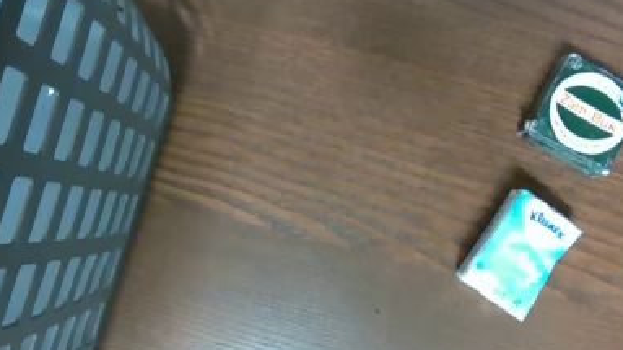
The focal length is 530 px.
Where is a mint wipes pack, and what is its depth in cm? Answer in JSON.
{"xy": [531, 235], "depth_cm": 34.8}
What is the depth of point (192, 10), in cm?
39.0
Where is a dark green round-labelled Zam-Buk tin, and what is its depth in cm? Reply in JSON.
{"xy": [591, 105], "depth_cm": 35.8}
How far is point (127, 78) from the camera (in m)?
0.282
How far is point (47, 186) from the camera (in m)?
0.230
